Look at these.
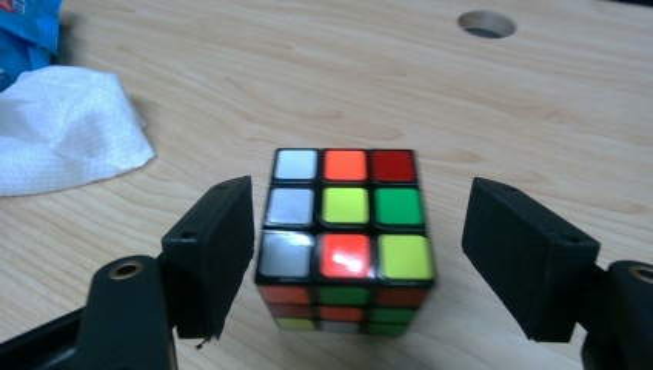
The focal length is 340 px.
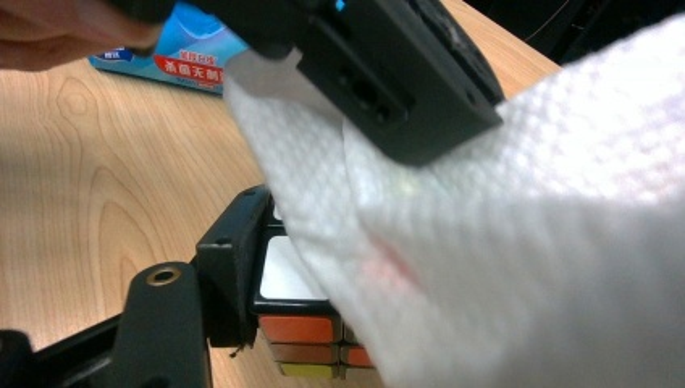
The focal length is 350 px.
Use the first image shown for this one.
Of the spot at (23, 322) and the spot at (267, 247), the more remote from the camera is the spot at (23, 322).
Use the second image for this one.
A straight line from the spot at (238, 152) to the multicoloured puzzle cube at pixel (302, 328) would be 0.170 m long.
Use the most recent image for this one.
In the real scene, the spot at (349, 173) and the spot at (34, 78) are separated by 0.293 m, point to point.
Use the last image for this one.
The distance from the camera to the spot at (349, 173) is 0.069 m.
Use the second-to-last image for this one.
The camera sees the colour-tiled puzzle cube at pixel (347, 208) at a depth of 0.093 m.
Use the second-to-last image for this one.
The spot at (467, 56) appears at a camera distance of 0.266 m.
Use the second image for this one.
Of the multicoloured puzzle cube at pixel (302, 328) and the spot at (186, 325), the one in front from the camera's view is the spot at (186, 325).
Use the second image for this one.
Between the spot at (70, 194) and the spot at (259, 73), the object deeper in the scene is the spot at (70, 194).
